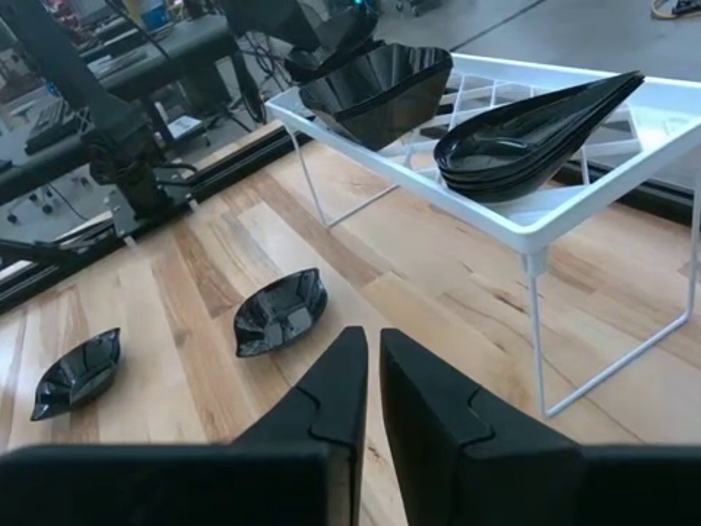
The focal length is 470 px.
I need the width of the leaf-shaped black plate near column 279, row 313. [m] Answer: The leaf-shaped black plate near column 279, row 313: about 0.089 m.
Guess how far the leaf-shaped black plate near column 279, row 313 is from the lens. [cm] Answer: Its depth is about 42.5 cm.
